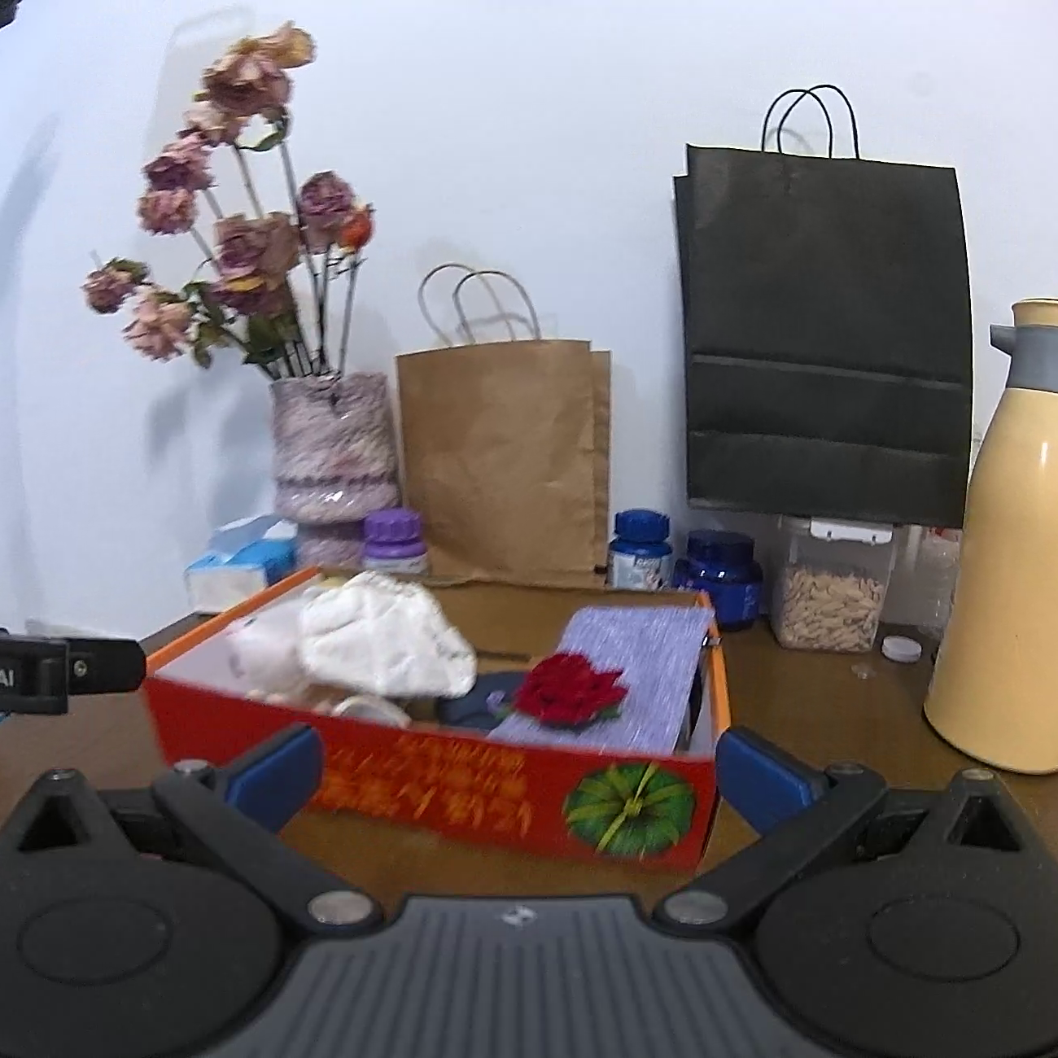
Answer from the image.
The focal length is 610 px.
required jaw opening for the red flower - 5.5 centimetres.
the crumpled white cloth camera depth - 34.7 centimetres.
camera-nearest of the cream thermos jug and the black paper bag - The cream thermos jug.
range to the open red cardboard box - 27.1 centimetres.
